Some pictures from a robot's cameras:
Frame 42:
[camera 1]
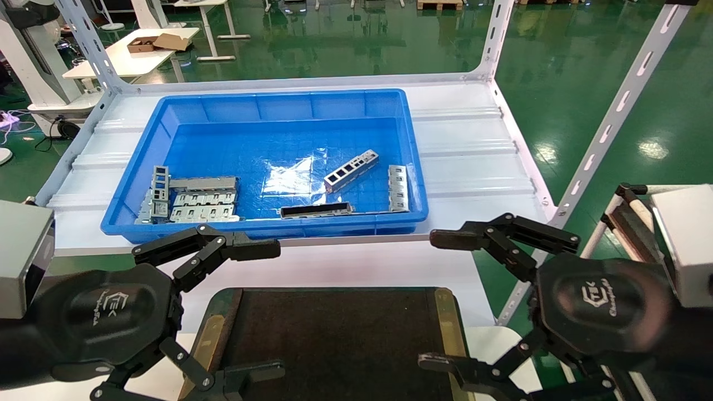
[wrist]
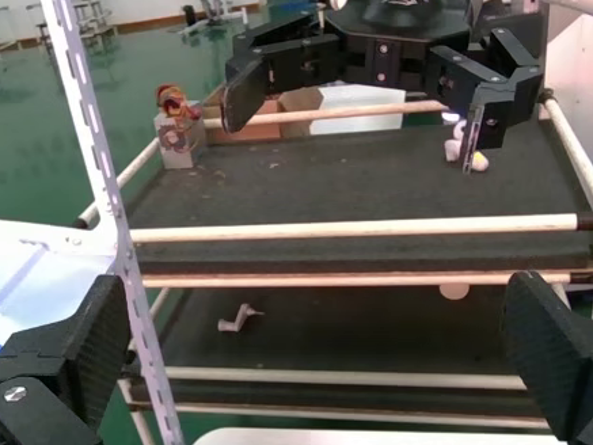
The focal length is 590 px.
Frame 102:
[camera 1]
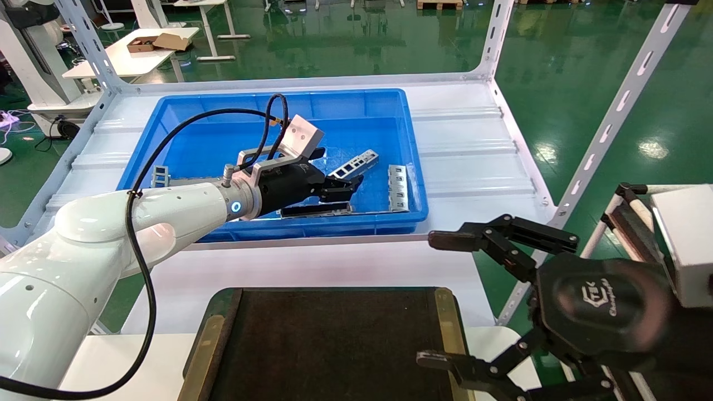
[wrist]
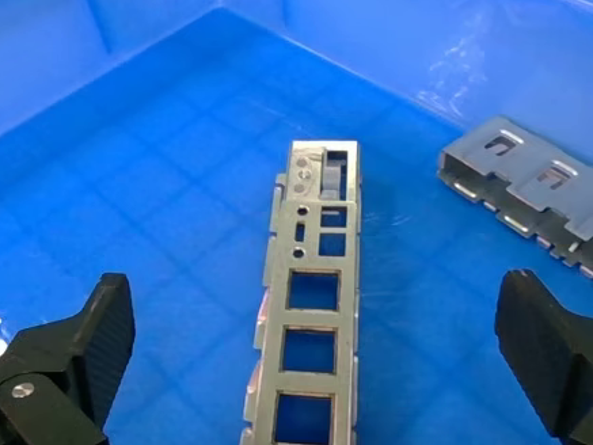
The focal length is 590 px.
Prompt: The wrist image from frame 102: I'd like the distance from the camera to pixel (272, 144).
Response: Approx. 0.25 m

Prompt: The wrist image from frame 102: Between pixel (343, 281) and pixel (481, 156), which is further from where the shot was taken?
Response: Pixel (481, 156)

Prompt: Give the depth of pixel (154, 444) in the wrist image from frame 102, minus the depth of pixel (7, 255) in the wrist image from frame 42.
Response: -0.47 m

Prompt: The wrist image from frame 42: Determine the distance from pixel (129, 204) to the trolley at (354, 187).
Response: Approx. 0.55 m

